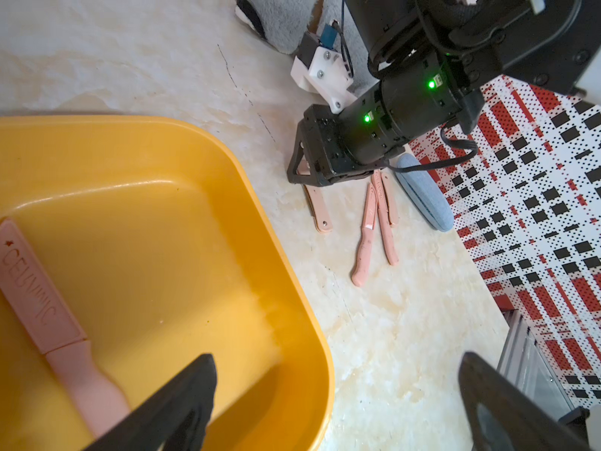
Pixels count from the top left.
- Please report the left/right offset of the yellow storage box at [128, 129] from the gripper. Measure in cm.
- Left: 14.5cm.
- wrist cam: the yellow storage box at [128, 129] above or below the jaws' center line, how far
Measure in cm.
- Up: 6.3cm.
- Would the hand remain short of the yellow storage box at [128, 129] following a 5cm forward move along its axis? Reply YES or NO.
- YES.
